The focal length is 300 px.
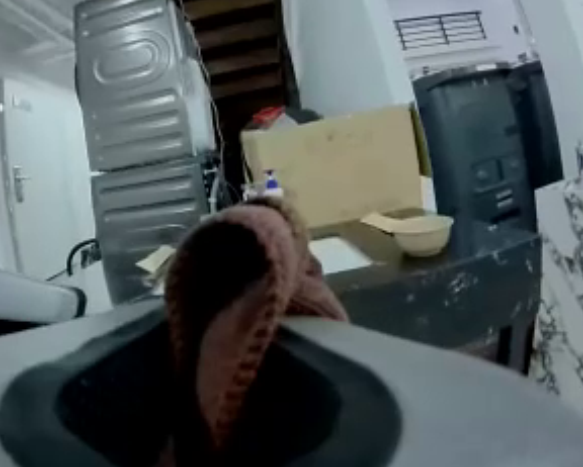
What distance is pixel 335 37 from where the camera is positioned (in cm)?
150.1

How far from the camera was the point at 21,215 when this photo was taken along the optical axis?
2.07m

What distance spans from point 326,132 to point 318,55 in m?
1.27

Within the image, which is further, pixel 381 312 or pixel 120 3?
pixel 120 3

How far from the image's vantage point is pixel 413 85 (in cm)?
134.0

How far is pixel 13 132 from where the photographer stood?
190.8 centimetres

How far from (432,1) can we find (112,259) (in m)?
6.88

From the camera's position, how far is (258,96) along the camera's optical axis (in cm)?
268.0

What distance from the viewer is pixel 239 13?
1.87m

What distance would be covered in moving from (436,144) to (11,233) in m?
3.11

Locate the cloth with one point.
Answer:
[229, 300]

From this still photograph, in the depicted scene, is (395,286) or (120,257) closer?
(395,286)

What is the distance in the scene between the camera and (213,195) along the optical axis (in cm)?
123.3

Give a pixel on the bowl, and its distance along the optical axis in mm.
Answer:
(420, 231), 574 mm

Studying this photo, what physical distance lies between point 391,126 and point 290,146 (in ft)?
1.11

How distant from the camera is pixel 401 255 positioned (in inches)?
24.43

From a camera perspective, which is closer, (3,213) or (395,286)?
(395,286)

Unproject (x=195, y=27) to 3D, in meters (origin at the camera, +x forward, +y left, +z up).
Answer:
(1.901, 0.669, 1.566)

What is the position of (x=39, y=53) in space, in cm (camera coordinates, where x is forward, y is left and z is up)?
(202.5, 250.5, 175.0)
